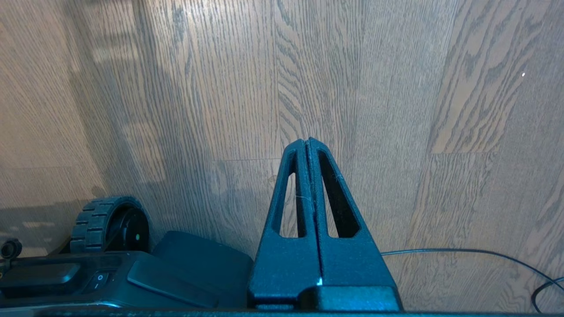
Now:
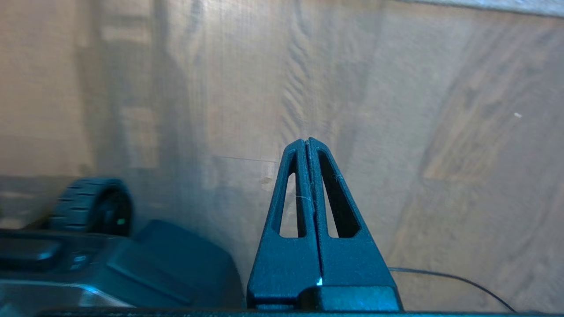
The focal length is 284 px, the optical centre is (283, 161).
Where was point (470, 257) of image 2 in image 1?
[494, 229]
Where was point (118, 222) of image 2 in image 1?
[136, 237]
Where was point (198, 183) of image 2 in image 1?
[208, 190]
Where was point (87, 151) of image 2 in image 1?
[97, 173]
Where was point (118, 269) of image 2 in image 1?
[138, 283]
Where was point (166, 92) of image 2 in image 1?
[162, 104]
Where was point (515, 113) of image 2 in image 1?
[521, 73]
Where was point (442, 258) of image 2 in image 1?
[465, 233]
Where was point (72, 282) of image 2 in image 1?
[95, 300]
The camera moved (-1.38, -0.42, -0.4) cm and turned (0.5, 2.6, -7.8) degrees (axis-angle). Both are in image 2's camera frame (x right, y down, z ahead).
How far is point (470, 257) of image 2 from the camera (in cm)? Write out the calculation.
In image 1: (494, 229)
Lens distortion: small
Without the rotation = (494, 229) rotated by (-0.5, -2.6, 7.8) degrees = (464, 256)
Disparity in x = 464 - 470 = -6 px, too small to triangulate
Estimated depth ≈ 58.5 cm
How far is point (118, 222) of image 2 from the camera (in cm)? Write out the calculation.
In image 1: (136, 237)
Lens distortion: small
Without the rotation = (136, 237) rotated by (-0.5, -2.6, 7.8) degrees = (109, 220)
Disparity in x = 109 - 118 = -9 px, too small to triangulate
Estimated depth ≈ 48.3 cm
